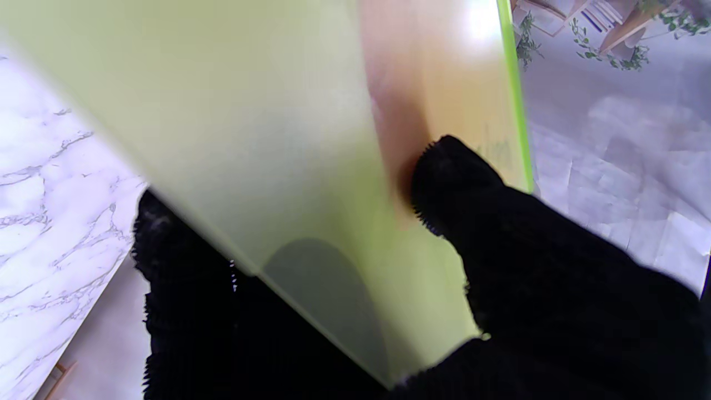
In the depth comparison of the surface at (107, 213) and the surface at (644, 94), the closer one is the surface at (107, 213).
From the viewpoint of this photo, the surface at (618, 133) is 0.719 m away.
Comparing how far the surface at (552, 106) and the surface at (115, 203) are from the camera, the nearer is the surface at (115, 203).
From the viewpoint of this photo, the surface at (695, 64) is 0.828 m away.
The surface at (656, 32) lies at roughly 0.807 m from the camera.
As the crow flies, the surface at (656, 32) to the surface at (618, 133) is 0.366 m.
